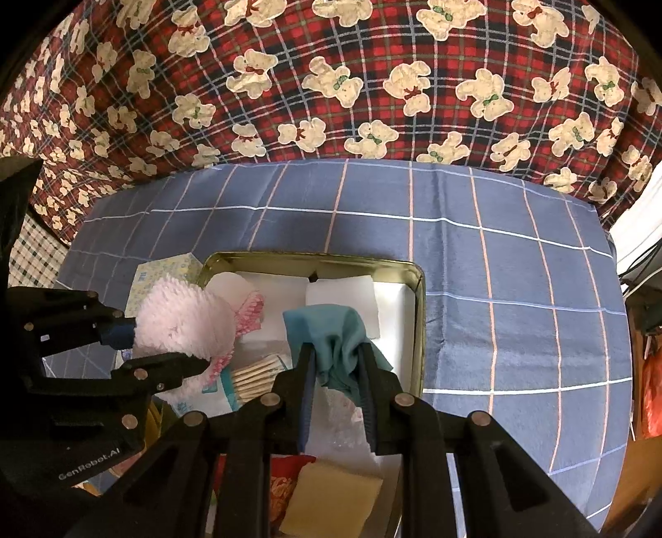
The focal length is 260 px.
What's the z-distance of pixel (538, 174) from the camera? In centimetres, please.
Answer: 26.2cm
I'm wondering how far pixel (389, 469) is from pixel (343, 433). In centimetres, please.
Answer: 5.0cm
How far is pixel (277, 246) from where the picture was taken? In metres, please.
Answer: 0.280m
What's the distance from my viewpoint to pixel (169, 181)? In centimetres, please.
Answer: 38.5cm
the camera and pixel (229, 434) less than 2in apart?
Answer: No
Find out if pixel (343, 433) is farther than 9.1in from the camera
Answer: No
